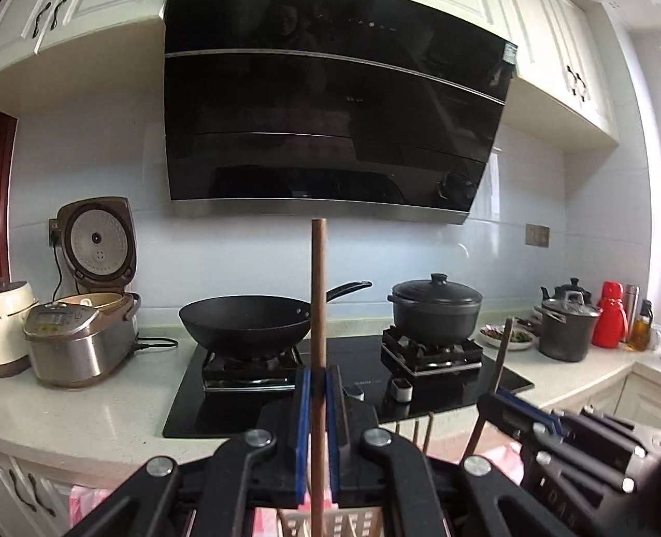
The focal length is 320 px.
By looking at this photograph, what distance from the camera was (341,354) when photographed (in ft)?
2.76

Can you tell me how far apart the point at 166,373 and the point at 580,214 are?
5.790 ft

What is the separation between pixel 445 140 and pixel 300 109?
0.41 metres

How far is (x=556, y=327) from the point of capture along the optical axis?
0.78 meters

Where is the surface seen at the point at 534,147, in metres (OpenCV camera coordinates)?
(0.938, -0.576, 1.186)

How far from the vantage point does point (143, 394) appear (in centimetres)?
55.7

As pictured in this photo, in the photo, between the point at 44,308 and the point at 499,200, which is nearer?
the point at 44,308

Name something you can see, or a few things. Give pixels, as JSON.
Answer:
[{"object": "brown wooden chopstick", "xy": [317, 288]}]

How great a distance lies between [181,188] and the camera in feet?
2.50

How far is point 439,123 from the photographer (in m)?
0.79

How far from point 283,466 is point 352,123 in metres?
0.81

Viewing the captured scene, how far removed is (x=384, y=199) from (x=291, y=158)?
0.30m

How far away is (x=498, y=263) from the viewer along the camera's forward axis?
3.945 ft

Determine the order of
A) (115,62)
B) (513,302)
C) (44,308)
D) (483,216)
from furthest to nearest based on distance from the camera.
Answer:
(513,302) → (483,216) → (115,62) → (44,308)

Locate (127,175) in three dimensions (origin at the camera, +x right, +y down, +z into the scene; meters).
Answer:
(-0.629, -0.306, 0.832)

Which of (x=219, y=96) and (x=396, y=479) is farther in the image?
(x=219, y=96)

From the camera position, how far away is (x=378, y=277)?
1074mm

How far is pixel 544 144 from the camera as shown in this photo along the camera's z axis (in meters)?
1.20
